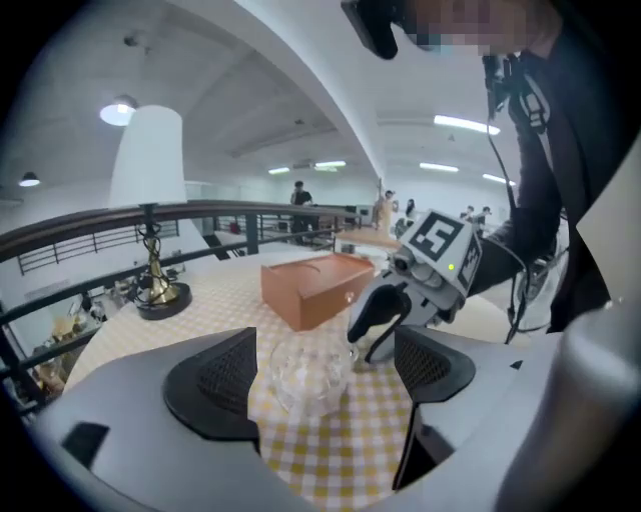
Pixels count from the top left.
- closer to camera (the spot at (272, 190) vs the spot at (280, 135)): the spot at (280, 135)
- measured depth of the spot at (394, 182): 18.1 feet
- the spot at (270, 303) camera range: 1.0 feet
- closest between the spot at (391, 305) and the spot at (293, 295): the spot at (391, 305)
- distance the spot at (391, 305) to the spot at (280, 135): 17.2 feet
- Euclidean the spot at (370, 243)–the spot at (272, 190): 19.5 feet
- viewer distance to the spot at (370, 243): 4.6 feet
